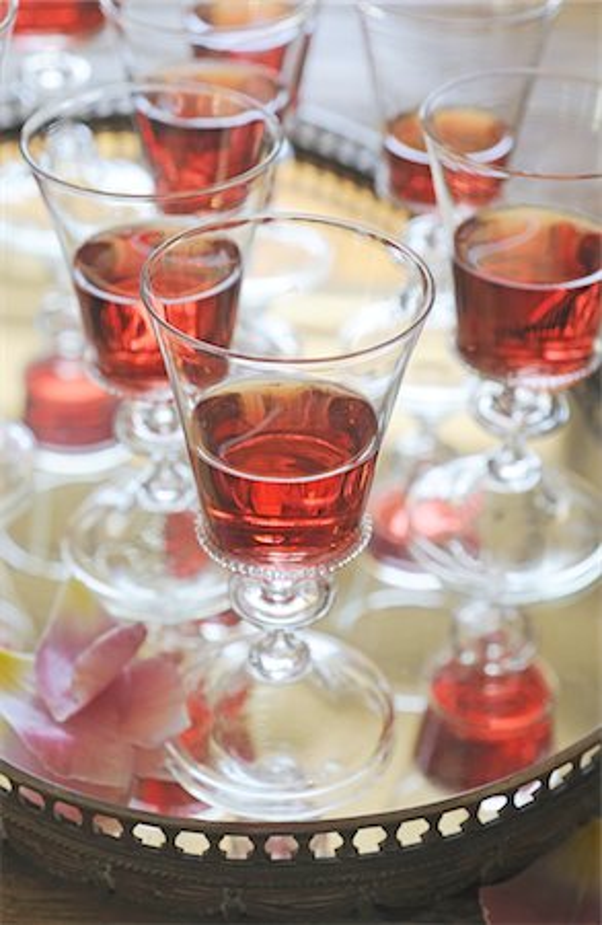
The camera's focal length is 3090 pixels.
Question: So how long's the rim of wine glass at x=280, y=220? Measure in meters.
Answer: It measures roughly 0.079 meters.

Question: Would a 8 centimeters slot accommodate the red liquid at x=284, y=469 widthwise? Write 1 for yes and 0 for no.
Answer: 1

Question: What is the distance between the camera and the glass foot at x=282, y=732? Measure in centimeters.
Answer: Its depth is about 90.0 centimeters.

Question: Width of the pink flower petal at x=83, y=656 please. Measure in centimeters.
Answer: Probably around 2.4 centimeters.

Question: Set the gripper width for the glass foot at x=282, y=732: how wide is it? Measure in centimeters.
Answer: I'd put it at 6.5 centimeters.

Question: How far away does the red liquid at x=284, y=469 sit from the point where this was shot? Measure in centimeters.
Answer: Roughly 83.7 centimeters.

